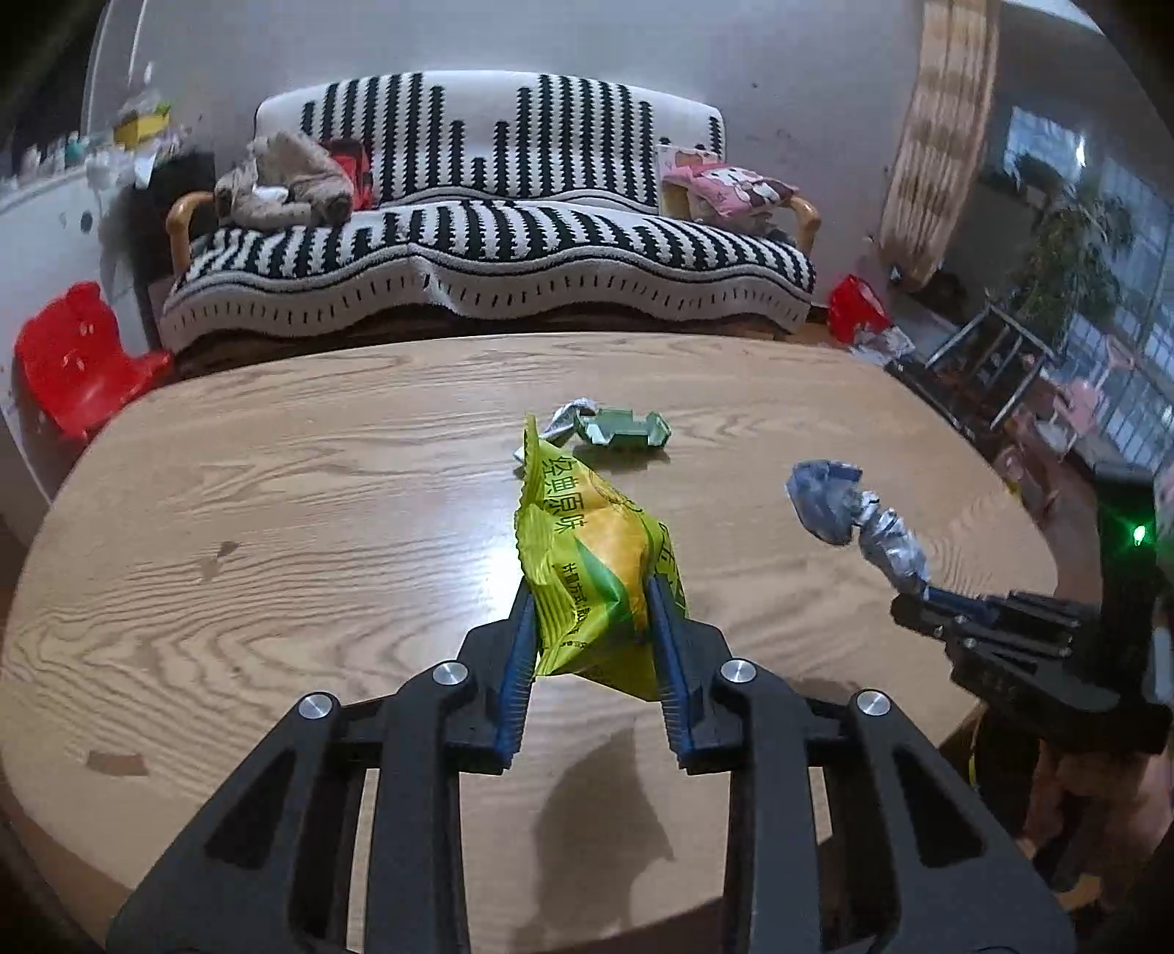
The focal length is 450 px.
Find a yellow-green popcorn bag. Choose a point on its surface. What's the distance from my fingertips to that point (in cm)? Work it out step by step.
Where the fingertips would meet: pixel (587, 593), depth: about 13.1 cm
Yellow-green popcorn bag: pixel (588, 548), depth: about 12.8 cm
Ahead = object depth - fingertip depth = 12.8 - 13.1 = -0.3 cm
Right of the fingertips: about 0.0 cm
Down from the fingertips: about -1.4 cm
Straight-line distance = sqrt(ahead^2 + right^2 + down^2) = sqrt((-0.3)^2 + 0.0^2 + (-1.4)^2) = 1.4 cm
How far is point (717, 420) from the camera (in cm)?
42.5
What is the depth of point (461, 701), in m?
0.072
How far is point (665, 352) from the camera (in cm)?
52.2
